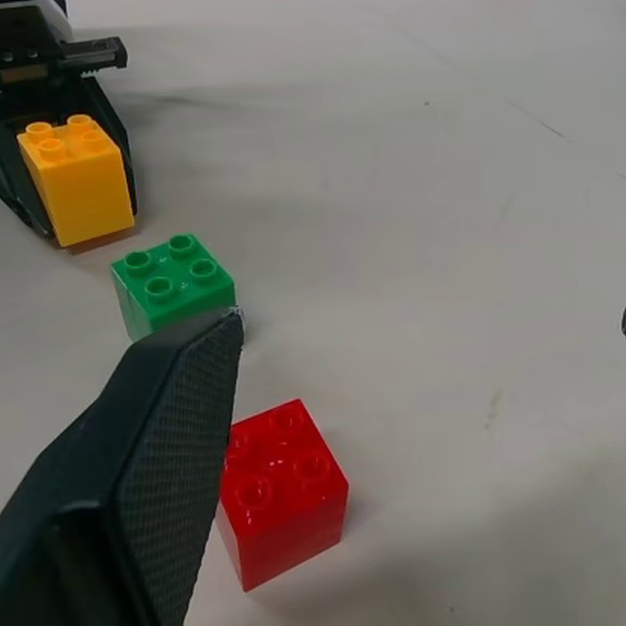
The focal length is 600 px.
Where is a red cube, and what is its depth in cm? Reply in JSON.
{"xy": [280, 492], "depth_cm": 14.5}
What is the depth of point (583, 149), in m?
0.357
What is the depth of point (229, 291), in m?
0.200
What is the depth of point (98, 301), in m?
0.230
